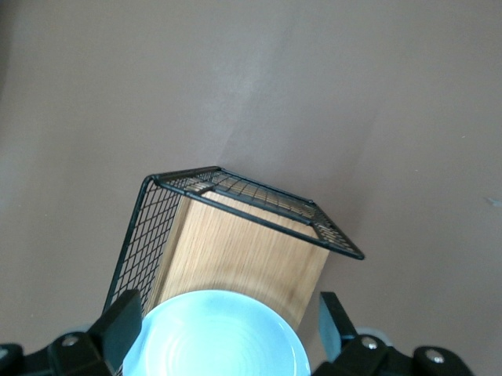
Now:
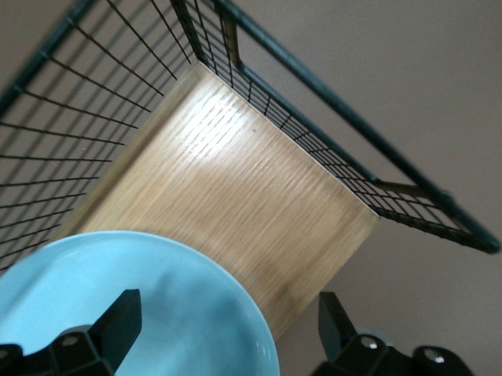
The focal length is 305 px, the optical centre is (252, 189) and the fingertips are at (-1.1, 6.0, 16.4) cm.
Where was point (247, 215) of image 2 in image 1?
[252, 257]
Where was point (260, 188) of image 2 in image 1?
[253, 239]
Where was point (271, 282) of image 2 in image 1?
[282, 291]
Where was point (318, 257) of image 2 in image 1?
[305, 268]
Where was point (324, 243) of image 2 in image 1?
[305, 258]
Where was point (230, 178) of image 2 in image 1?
[234, 240]
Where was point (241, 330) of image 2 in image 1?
[273, 327]
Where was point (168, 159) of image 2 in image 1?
[193, 242]
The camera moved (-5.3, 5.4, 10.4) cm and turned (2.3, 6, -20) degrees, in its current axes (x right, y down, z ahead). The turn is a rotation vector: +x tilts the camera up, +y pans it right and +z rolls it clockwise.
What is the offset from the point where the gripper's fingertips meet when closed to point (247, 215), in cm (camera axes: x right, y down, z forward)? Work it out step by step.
Match in image 1: (252, 257)
Lens distortion: small
Without the rotation = (252, 257) rotated by (-2.3, -6, 20) degrees = (194, 261)
Disparity in x = 194 - 247 = -53 px
Pixels from centre = 194 - 252 = -58 px
Depth = (focal length * move right - pixels from centre * move ahead) / disparity = (305 * (-5.3) - (-58) * 10.4) / (-53) = (-1616.5 - (-603.2)) / (-53) = -1013.3 / (-53) = 19.1 cm
Right of the camera = (x - centre x) * depth / focal length = (247 - 252) * 19.1 / 305 = -0.3 cm
Down from the camera = (y - centre y) * depth / focal length = (215 - 189) * 19.1 / 305 = 1.6 cm
From the fingertips = (right, down, depth) - fingertips = (-0.3, 1.6, 19.1) - (-1.1, 6.0, 16.4) = (0.8, -4.4, 2.7) cm
Between the fingers? no
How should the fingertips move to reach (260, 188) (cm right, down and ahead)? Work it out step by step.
Match in image 1: (253, 239)
Lens distortion: small
Without the rotation = (253, 239) rotated by (-2.3, -6, 20) degrees = (202, 244)
Disparity in x = 202 - 260 = -58 px
Pixels from centre = 202 - 252 = -50 px
Depth = (focal length * move right - pixels from centre * move ahead) / disparity = (305 * (-5.3) - (-50) * 10.4) / (-58) = (-1616.5 - (-520)) / (-58) = -1096.5 / (-58) = 18.9 cm
Right of the camera = (x - centre x) * depth / focal length = (260 - 252) * 18.9 / 305 = 0.5 cm
Down from the camera = (y - centre y) * depth / focal length = (188 - 189) * 18.9 / 305 = -0.1 cm
From the fingertips = (right, down, depth) - fingertips = (0.5, -0.1, 18.9) - (-1.1, 6.0, 16.4) = (1.6, -6.1, 2.5) cm
Between the fingers? no
